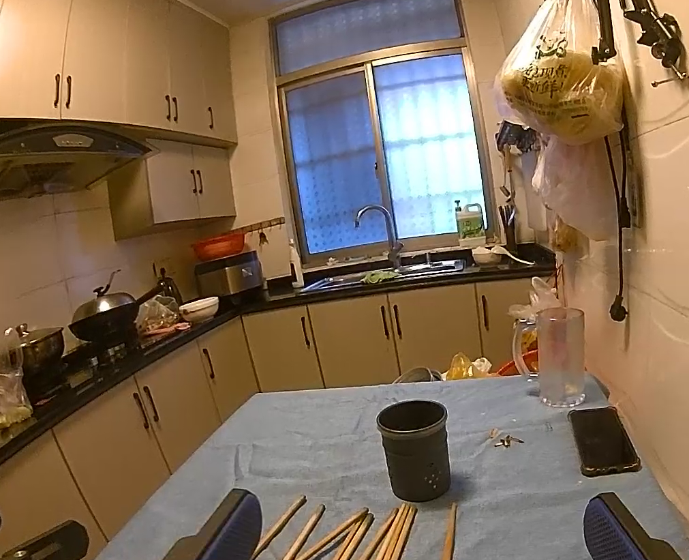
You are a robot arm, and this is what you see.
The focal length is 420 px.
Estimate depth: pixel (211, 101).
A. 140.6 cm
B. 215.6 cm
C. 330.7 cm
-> B
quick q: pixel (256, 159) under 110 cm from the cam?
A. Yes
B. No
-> B
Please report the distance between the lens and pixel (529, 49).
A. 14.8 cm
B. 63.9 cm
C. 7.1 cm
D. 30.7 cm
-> B
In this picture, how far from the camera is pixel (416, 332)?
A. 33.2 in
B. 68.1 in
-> B
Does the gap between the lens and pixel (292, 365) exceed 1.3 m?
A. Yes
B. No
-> A
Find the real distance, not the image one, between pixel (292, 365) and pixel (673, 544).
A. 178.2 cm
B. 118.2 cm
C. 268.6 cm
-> A
